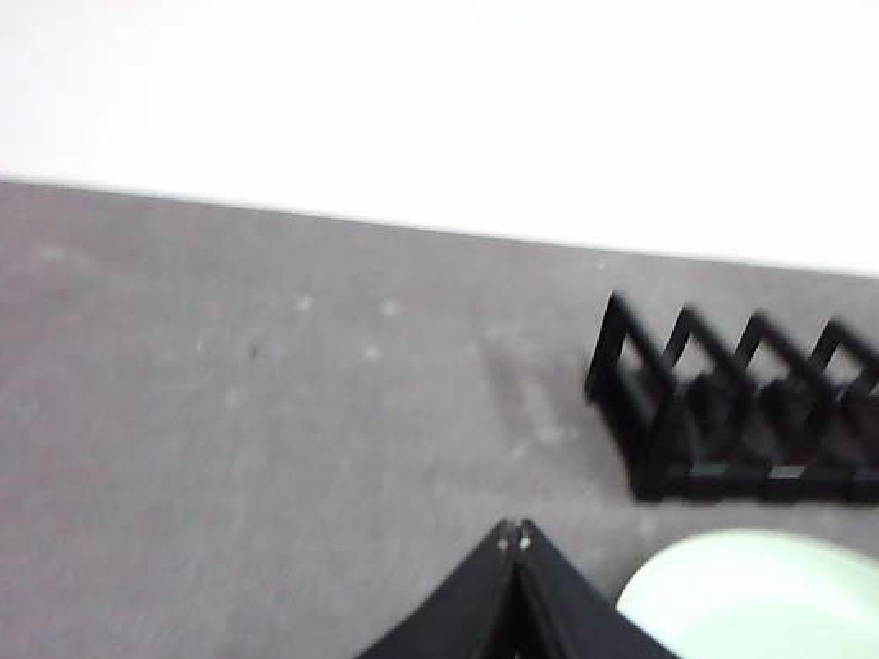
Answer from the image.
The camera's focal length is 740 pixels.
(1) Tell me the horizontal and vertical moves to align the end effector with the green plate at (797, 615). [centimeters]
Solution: right: 13.5 / down: 15.2
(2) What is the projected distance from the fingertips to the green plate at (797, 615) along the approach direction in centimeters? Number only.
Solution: 18.2
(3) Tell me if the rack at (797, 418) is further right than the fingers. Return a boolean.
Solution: true
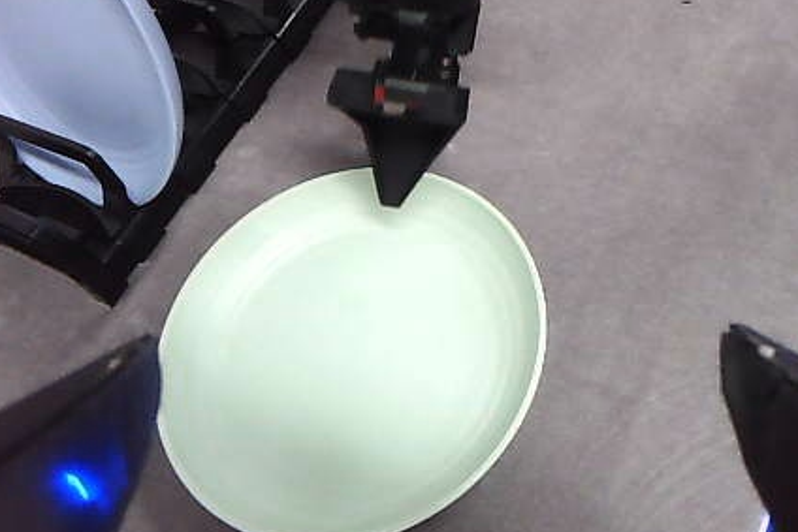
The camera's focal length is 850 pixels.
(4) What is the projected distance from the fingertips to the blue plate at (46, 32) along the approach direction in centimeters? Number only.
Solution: 38.1
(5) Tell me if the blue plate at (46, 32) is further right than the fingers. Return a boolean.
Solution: false
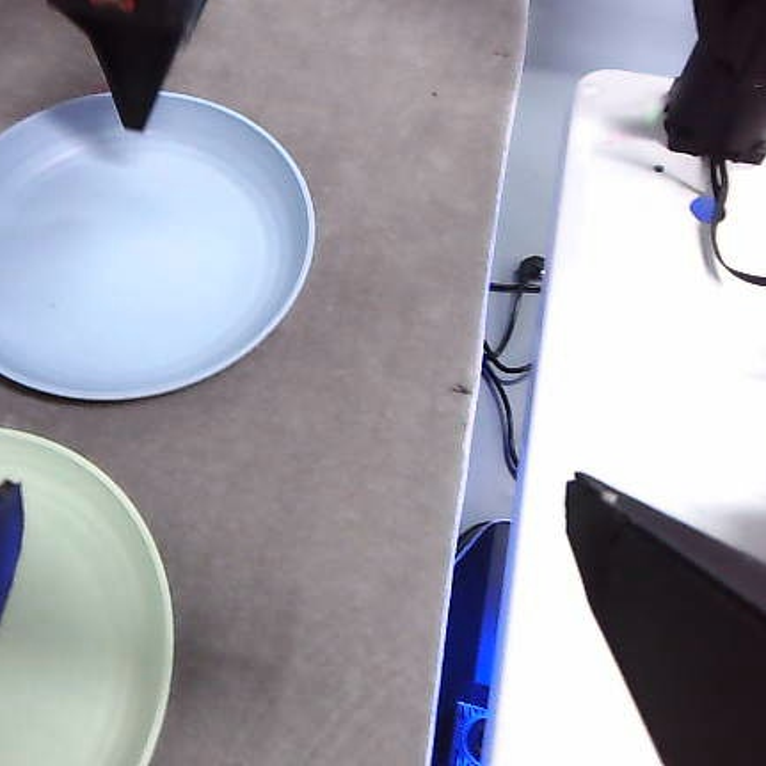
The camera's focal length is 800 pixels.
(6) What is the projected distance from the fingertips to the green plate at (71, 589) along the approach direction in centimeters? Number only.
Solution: 17.6
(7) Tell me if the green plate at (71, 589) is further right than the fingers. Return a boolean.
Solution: false
